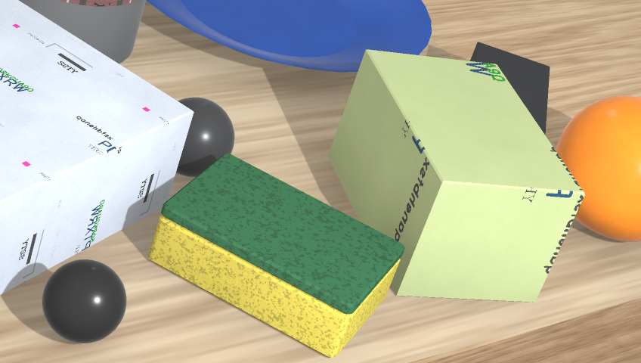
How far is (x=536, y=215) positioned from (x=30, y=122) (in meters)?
0.243

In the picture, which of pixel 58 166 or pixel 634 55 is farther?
pixel 634 55

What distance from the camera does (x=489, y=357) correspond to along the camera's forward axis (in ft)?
7.846

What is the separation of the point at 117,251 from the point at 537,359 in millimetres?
1746

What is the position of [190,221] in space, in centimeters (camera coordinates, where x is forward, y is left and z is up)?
(72.5, 5.8, -1.8)

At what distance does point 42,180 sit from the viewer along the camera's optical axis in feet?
2.210

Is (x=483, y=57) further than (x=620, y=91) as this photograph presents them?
No

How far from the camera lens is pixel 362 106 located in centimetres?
83.1

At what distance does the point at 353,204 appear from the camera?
0.832 metres

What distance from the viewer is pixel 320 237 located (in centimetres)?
74.4

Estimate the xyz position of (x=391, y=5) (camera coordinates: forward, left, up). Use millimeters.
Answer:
(1013, -45, 110)

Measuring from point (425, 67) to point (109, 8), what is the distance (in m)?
0.169

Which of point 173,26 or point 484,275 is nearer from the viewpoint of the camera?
point 484,275

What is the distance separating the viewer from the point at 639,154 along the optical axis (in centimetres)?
83.8

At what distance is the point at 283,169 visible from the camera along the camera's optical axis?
2.773 feet

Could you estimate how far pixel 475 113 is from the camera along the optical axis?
2.652ft

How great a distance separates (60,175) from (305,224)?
12.5 cm
